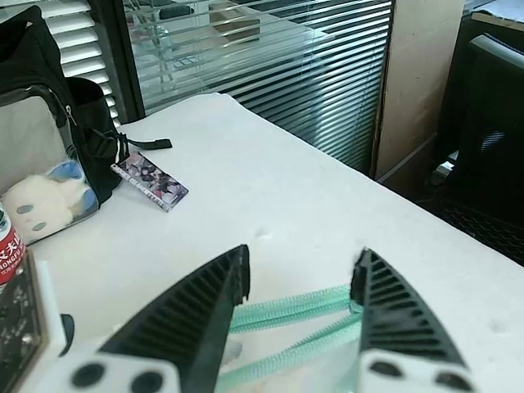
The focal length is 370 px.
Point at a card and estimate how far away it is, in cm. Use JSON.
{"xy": [151, 175], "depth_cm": 51.8}
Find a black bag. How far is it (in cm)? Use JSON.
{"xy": [91, 123], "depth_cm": 45.7}
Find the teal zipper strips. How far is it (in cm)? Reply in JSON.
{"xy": [295, 314], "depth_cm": 16.1}
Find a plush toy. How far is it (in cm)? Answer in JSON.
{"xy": [41, 205], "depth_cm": 42.2}
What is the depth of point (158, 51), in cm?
69.0
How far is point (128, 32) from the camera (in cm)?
61.3
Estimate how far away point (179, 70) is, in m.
0.74
